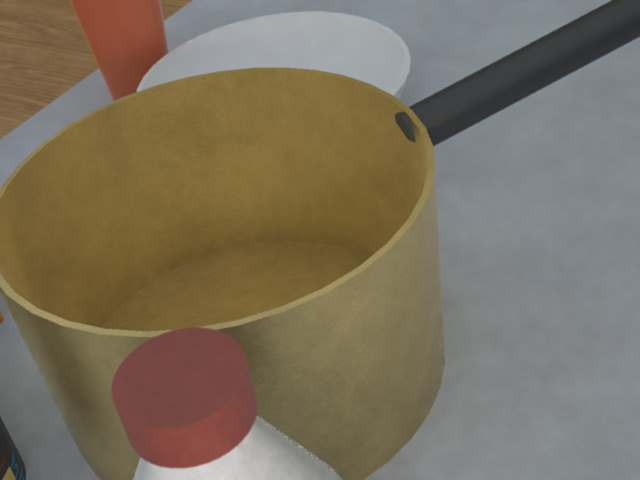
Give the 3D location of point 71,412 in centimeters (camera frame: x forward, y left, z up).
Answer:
(41.9, 10.7, -7.4)

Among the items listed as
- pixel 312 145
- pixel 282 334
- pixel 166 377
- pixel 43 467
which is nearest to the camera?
pixel 166 377

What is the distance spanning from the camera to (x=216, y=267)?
559mm

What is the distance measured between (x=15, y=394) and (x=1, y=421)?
0.232 ft

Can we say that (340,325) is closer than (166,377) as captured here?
No

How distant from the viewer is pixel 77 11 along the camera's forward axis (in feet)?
2.20

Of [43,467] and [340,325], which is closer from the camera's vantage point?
[340,325]

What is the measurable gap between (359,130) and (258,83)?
0.06 meters

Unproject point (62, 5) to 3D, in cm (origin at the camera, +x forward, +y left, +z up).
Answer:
(272.4, 72.3, 65.8)

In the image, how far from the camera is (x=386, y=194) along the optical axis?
0.50 m

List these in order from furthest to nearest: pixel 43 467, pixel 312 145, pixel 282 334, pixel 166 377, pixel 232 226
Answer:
pixel 232 226
pixel 312 145
pixel 43 467
pixel 282 334
pixel 166 377

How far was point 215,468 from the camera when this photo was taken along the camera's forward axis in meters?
0.21

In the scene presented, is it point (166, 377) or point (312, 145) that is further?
point (312, 145)

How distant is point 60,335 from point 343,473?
137mm

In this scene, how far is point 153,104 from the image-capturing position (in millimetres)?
507

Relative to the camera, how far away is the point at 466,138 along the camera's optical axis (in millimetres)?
634

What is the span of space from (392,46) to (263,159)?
175 millimetres

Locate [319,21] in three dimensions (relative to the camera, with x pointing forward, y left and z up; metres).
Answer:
(0.708, 0.000, 0.159)

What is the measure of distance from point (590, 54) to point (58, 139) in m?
0.26

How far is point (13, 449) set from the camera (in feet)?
1.45

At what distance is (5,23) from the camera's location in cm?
268.1

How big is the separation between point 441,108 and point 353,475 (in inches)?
6.71

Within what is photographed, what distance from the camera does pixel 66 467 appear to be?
46.1 centimetres
